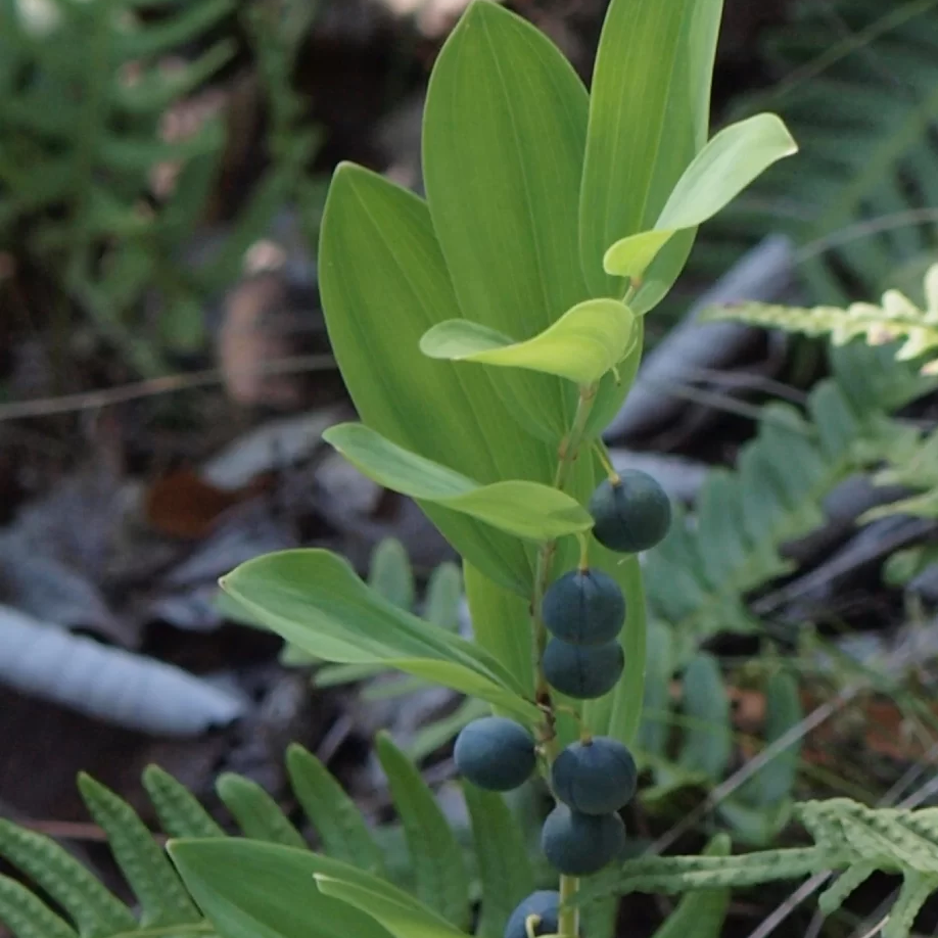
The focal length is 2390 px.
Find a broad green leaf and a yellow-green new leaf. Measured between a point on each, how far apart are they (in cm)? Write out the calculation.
Broad green leaf: pixel (509, 190), depth ≈ 29.0 cm
Yellow-green new leaf: pixel (364, 625), depth ≈ 28.6 cm
Offset across the image ≈ 5.5 cm
Depth offset = 29.0 - 28.6 = 0.4 cm
Straight-line distance = √(offset across the image² + depth offset²) = √(5.5² + 0.4²) = 5.5 cm
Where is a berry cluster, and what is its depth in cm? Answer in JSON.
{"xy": [576, 677], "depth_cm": 28.3}
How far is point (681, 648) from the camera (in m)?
0.43
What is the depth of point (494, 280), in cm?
28.9
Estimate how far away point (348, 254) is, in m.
0.29
